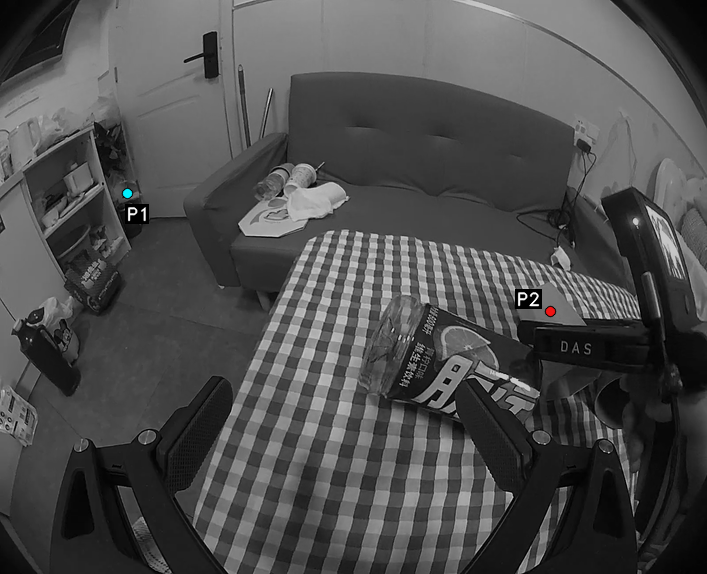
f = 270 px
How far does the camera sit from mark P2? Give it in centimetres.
18.7 cm
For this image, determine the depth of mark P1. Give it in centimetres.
128.5 cm
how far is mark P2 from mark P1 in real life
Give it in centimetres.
210.1 cm
